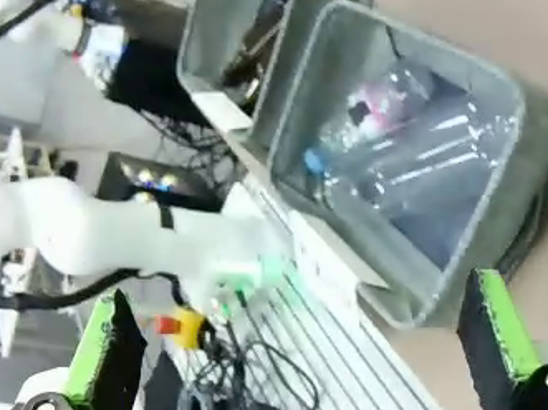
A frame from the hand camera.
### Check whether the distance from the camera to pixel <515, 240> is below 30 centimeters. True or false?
False

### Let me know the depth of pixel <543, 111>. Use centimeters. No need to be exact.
40 centimeters

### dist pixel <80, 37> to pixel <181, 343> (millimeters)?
1207 millimeters

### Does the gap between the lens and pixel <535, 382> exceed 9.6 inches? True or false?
False

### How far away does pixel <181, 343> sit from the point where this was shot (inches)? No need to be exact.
44 inches

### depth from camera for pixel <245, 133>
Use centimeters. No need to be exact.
75 centimeters

